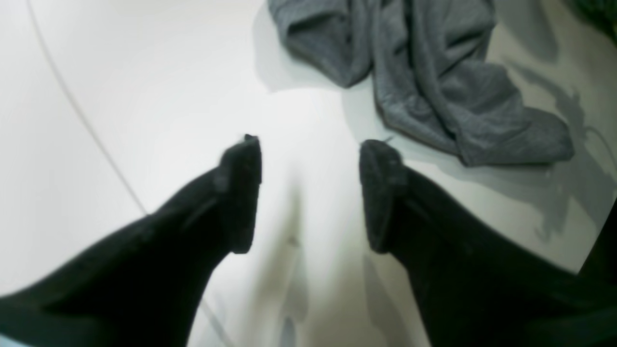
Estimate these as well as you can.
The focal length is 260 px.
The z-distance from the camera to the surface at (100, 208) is 18 centimetres.
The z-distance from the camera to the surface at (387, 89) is 25 centimetres.
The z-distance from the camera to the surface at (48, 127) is 19 centimetres.
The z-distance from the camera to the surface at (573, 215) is 27 centimetres.
